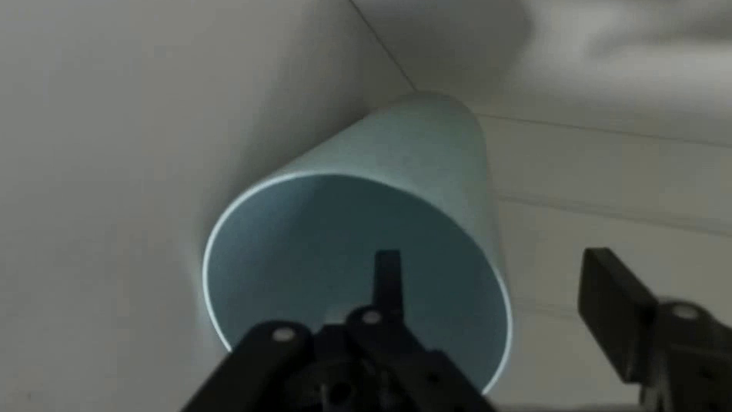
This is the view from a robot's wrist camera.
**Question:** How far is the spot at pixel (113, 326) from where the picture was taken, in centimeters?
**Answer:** Estimated at 13.6 centimeters.

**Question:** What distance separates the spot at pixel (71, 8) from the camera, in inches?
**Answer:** It's about 4.4 inches away.

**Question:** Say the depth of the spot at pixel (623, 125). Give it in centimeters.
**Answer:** Maybe 31.0 centimeters.

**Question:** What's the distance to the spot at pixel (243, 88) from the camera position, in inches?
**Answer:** Close to 6.7 inches.

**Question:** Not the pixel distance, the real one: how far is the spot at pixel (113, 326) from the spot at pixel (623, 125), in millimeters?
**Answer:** That's roughly 277 millimeters.

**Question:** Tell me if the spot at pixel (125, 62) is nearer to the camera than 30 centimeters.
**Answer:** Yes

